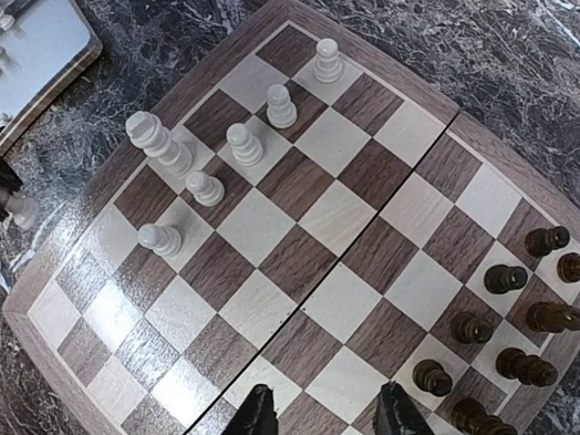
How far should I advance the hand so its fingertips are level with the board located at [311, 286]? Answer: 8.8 centimeters.
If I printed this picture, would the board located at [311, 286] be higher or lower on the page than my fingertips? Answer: Higher.
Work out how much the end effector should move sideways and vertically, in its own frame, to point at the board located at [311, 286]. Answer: Left by 0.8 centimeters, down by 2.6 centimeters.
